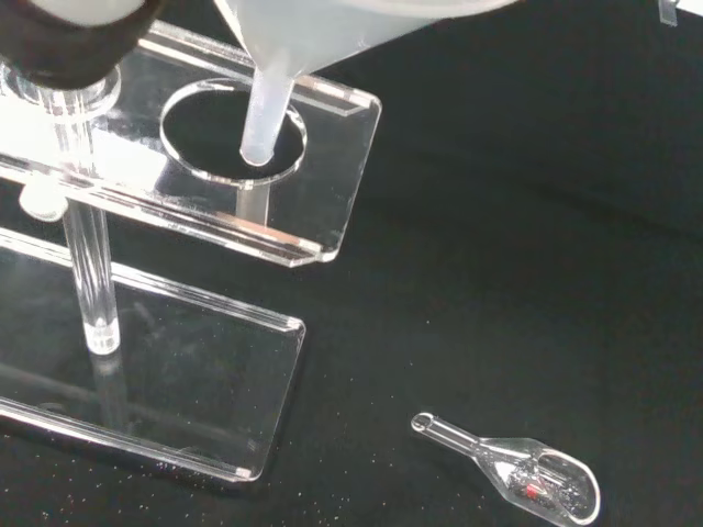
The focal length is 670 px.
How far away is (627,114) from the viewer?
586 millimetres

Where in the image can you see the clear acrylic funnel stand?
(330, 120)

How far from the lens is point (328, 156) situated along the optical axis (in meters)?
0.22

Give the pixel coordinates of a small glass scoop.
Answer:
(516, 472)

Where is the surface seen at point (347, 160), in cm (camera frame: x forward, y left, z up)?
(21.9, 0.2, 3.4)

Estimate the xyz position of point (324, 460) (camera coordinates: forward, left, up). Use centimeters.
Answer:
(35.4, 1.6, -10.3)

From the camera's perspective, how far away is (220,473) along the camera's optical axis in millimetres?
338

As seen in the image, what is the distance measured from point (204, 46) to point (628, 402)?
33.1 cm

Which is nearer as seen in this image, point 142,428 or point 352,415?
point 142,428

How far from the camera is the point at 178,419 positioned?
348 millimetres

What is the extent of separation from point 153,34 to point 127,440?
0.665 ft

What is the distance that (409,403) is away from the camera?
1.258 ft

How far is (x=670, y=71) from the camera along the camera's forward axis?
639 millimetres

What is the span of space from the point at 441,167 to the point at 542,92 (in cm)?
14.5

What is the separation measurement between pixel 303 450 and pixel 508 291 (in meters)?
0.18

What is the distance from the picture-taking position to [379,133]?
1.654ft

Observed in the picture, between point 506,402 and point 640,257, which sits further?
point 640,257

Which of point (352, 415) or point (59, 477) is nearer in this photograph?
point (59, 477)

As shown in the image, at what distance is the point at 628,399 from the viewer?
1.379ft
